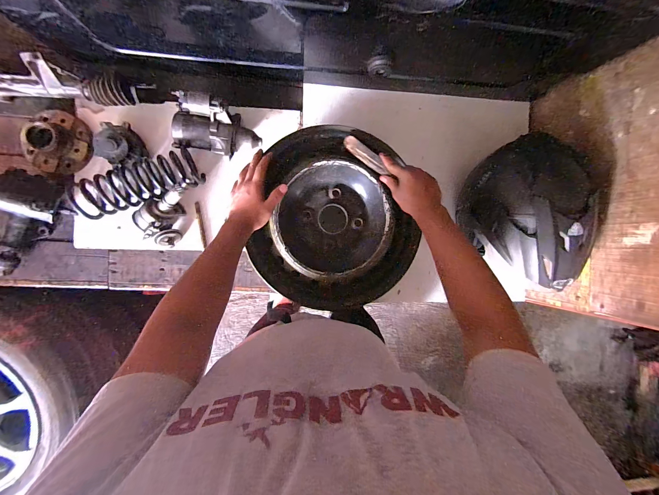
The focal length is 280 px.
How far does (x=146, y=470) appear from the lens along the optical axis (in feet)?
0.64

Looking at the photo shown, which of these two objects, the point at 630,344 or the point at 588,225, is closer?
the point at 588,225

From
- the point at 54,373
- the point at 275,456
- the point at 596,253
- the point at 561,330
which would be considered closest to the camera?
the point at 275,456

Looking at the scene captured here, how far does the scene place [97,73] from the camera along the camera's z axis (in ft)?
2.02

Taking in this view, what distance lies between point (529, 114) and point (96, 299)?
1.27 m

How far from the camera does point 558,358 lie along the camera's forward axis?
1455 millimetres

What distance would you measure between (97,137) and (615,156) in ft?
3.58

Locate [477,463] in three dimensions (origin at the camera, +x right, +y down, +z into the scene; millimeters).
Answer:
(109, 158, 207)

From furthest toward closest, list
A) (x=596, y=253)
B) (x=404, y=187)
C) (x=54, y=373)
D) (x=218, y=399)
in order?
(x=54, y=373), (x=596, y=253), (x=404, y=187), (x=218, y=399)

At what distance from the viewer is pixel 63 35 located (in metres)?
0.55

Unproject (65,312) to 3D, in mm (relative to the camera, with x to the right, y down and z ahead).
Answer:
(-665, 164, 710)

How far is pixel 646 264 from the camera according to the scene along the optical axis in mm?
524

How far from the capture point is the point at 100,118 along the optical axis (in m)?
0.68

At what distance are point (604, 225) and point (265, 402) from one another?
2.501 feet

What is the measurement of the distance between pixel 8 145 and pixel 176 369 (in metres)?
0.79

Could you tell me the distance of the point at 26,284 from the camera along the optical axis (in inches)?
26.29

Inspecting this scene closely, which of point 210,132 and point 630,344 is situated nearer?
point 210,132

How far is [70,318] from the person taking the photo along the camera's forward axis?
0.71 metres

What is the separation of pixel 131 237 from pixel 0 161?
35.5 centimetres

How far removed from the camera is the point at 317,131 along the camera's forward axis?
59.6cm

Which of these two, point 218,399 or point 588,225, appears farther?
point 588,225

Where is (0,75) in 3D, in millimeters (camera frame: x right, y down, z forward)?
(-696, -363, 597)

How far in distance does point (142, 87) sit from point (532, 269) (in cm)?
92.4
